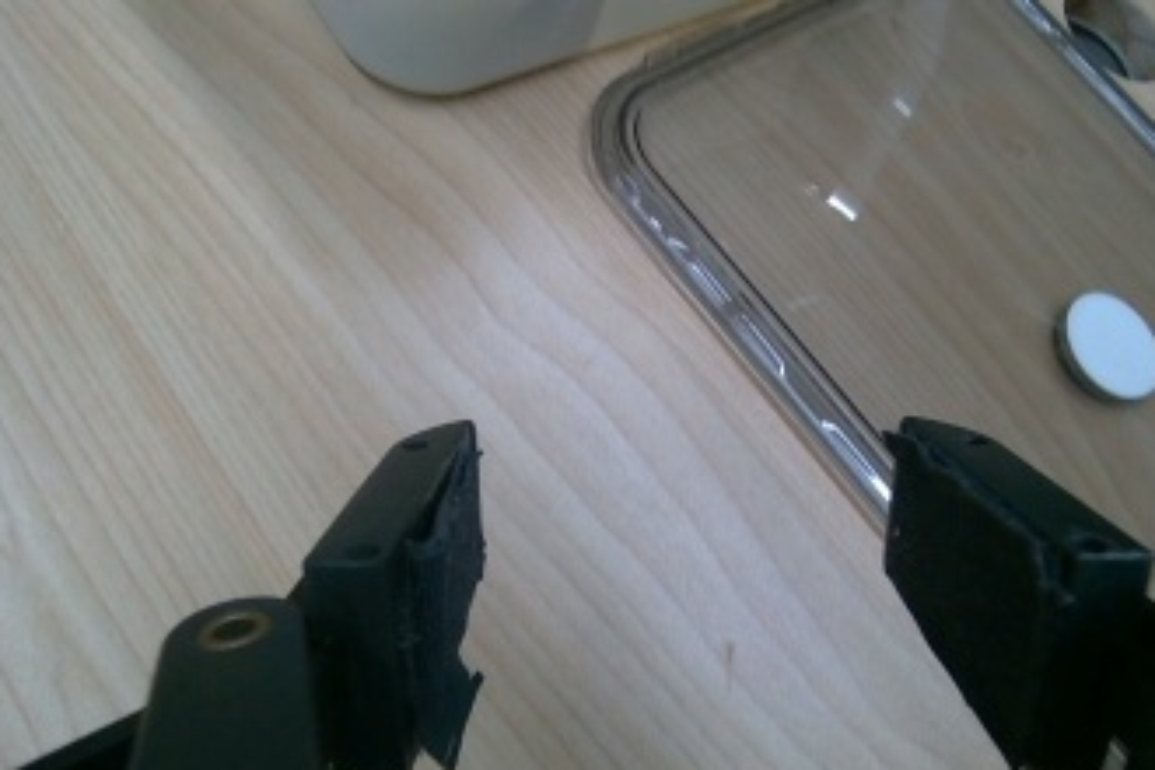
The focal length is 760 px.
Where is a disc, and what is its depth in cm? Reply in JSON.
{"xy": [1111, 344], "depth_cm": 23.2}
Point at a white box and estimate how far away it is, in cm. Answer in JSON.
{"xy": [481, 40], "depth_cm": 18.8}
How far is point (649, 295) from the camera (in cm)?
20.1
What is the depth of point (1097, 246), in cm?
25.4
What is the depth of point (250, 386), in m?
0.165
